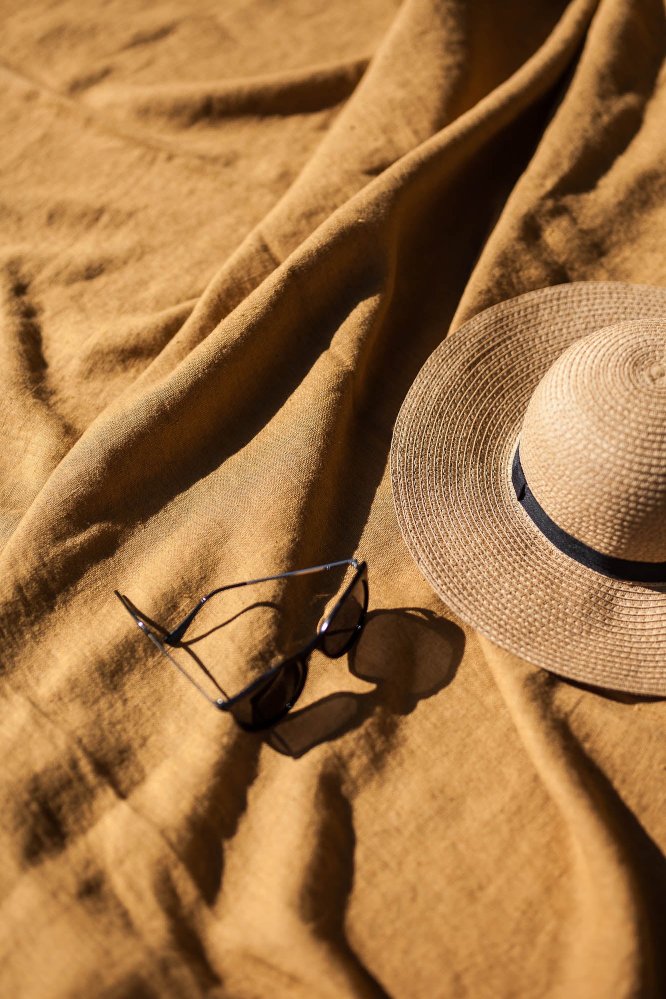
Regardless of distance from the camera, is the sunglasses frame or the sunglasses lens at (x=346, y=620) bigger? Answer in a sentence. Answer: That would be the sunglasses frame.
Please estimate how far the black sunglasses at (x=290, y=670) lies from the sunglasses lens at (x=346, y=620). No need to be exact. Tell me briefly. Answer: 2in or so.
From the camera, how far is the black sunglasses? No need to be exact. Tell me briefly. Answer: About 23in from the camera.
